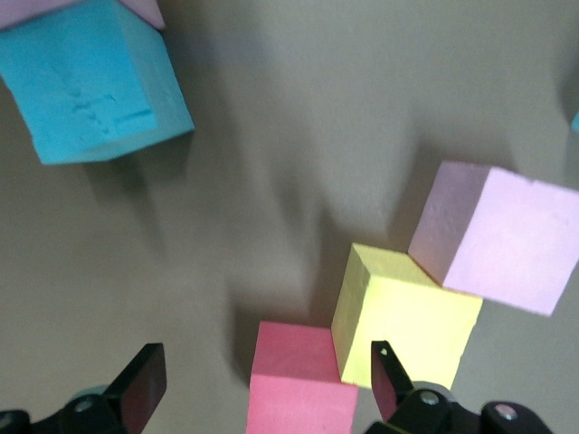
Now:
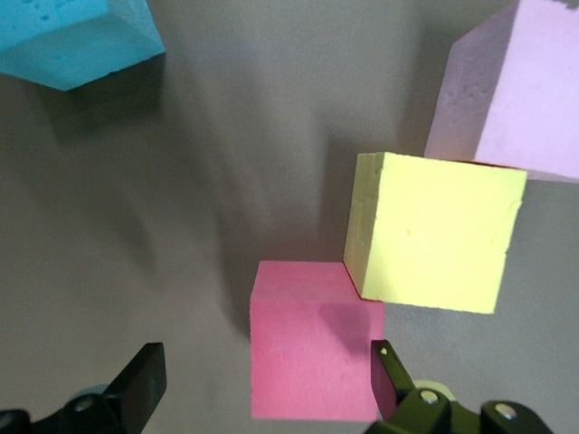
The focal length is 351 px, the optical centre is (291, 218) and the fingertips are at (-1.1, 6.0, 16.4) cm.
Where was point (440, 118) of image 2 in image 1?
[424, 225]
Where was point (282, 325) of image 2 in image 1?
[275, 395]
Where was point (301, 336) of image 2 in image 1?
[289, 405]
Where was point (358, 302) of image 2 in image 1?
[338, 384]
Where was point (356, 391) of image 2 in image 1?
out of view
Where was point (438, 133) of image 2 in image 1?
[421, 238]
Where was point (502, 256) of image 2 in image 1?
[457, 359]
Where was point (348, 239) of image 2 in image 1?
[337, 312]
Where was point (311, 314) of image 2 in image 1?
[299, 388]
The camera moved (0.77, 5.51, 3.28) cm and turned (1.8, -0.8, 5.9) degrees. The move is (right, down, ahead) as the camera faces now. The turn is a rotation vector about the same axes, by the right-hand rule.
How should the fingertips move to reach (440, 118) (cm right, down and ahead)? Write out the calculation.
In image 1: (424, 225)
Lens distortion: small
Without the rotation = (424, 225) rotated by (-1.8, 0.8, -5.9) degrees = (430, 222)
Shift in y = 222 - 118 = 104 px
Pixels from centre = 222 - 218 = 4 px
Depth = (focal length · move down - pixels from centre · move ahead) / shift = (351 · 5.51 - 4 · 3.28) / 104 = (1934.01 - 13.12) / 104 = 1920.89 / 104 = 18.5 cm
Right of the camera = (x - centre x) · depth / focal length = (440 - 291) · 18.5 / 351 = 7.9 cm
Down from the camera = (y - centre y) · depth / focal length = (118 - 218) · 18.5 / 351 = -5.3 cm
Offset = (right, down, depth) - fingertips = (7.9, -5.3, 18.5) - (-1.1, 6.0, 16.4) = (9.0, -11.3, 2.1) cm
If I closed now, would that point be between the fingertips? no
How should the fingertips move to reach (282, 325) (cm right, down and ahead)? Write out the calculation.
In image 1: (275, 395)
Lens distortion: small
Without the rotation = (275, 395) rotated by (-1.8, 0.8, -5.9) degrees = (299, 409)
Shift in y = 409 - 325 = 84 px
Pixels from centre = 409 - 218 = 191 px
Depth = (focal length · move down - pixels from centre · move ahead) / shift = (351 · 5.51 - 191 · 3.28) / 84 = (1934.01 - 626.48) / 84 = 1307.53 / 84 = 15.6 cm
Right of the camera = (x - centre x) · depth / focal length = (282 - 291) · 15.6 / 351 = -0.4 cm
Down from the camera = (y - centre y) · depth / focal length = (325 - 218) · 15.6 / 351 = 4.8 cm
Offset = (right, down, depth) - fingertips = (-0.4, 4.8, 15.6) - (-1.1, 6.0, 16.4) = (0.7, -1.2, -0.8) cm
If I closed now, would that point be between the fingertips? maybe
